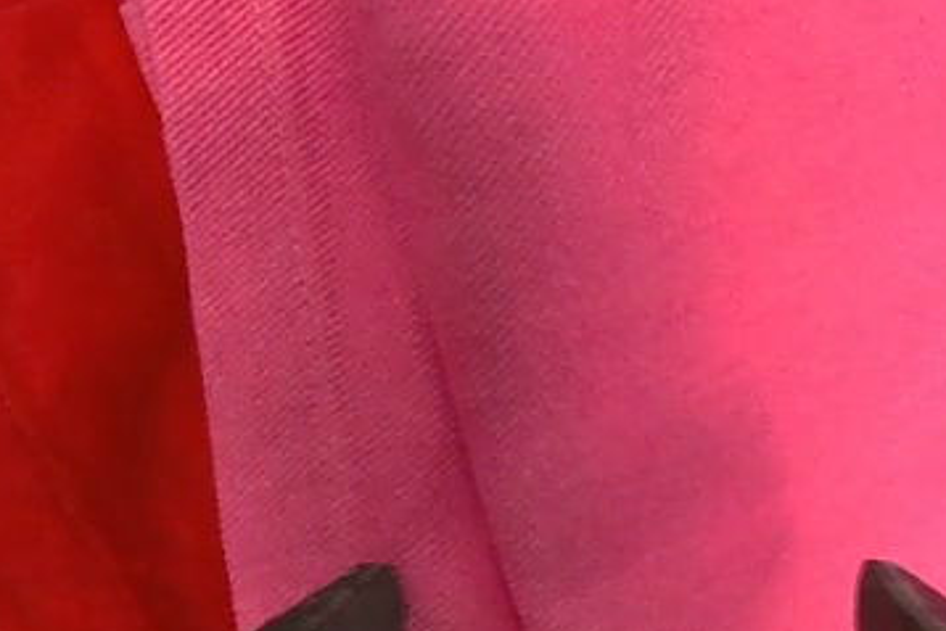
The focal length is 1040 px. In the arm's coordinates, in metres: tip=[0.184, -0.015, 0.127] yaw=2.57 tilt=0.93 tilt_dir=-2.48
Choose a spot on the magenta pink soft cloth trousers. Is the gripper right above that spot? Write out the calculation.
Magenta pink soft cloth trousers: at (712, 217)
Where the gripper would land: (614, 588)
Error right in the picture ≈ 0.013 m
Error up in the picture ≈ 0.054 m
Picture right, in the arm's axes = (cos(yaw), sin(yaw)) = (cos(2.57), sin(2.57)) = (-0.841, 0.541)
Picture up, in the arm's axes = (-sin(yaw), cos(yaw)) = (-0.541, -0.841)
Move = error right * picture right + error up * picture up = 0.013 * (-0.841, 0.541) + 0.054 * (-0.541, -0.841) = (-0.040, -0.038) m
New position = tip + move = (0.184, -0.015) + (-0.040, -0.038) = (0.144, -0.053) m
Distance to move = sqrt((-0.040)^2 + (-0.038)^2) = 0.055 m
Lined up (within 0.02 m)? 0.055 >= 0.02, so no
